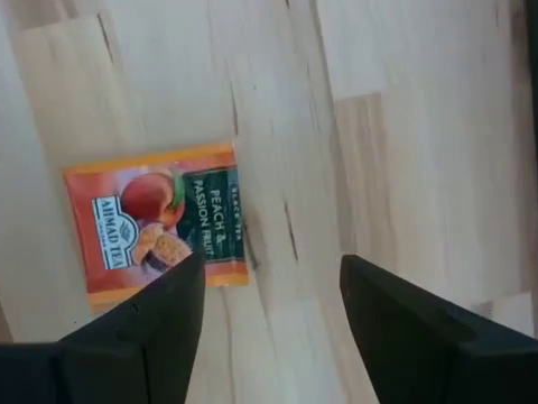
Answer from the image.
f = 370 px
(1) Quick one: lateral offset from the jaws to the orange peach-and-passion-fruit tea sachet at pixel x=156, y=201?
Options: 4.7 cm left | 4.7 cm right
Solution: 4.7 cm left
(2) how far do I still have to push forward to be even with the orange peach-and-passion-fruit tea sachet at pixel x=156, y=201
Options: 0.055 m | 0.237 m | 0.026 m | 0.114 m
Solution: 0.055 m
